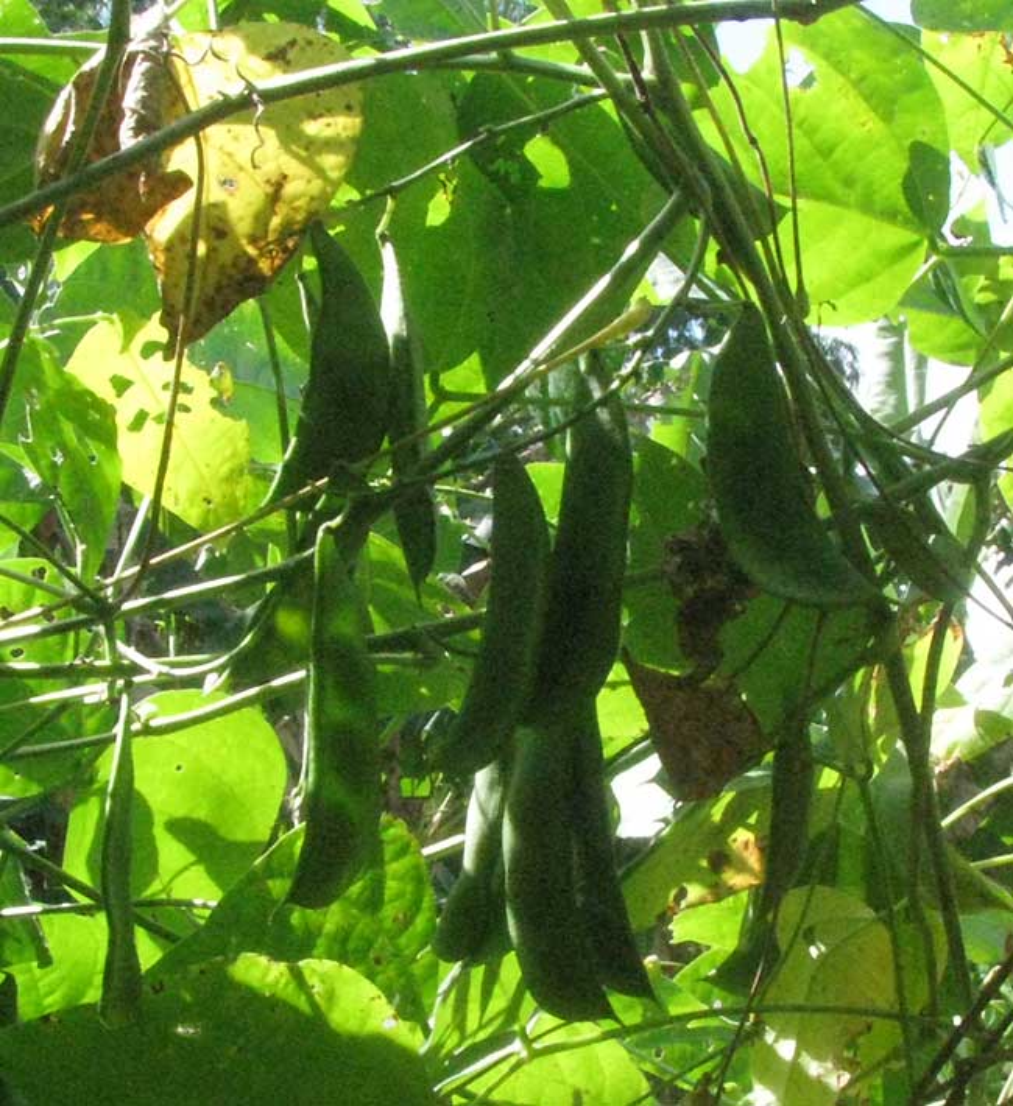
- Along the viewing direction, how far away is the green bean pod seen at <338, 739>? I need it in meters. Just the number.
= 0.573
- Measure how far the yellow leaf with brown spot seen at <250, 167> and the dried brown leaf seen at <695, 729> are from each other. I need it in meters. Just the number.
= 0.200
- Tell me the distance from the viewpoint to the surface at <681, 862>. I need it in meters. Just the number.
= 0.741
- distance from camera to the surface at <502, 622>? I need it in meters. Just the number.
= 0.589
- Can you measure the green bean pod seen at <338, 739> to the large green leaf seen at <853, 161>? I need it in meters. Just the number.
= 0.321
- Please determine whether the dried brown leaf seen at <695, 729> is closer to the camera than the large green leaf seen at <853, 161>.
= yes
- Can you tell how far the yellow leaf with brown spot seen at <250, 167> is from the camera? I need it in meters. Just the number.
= 0.648
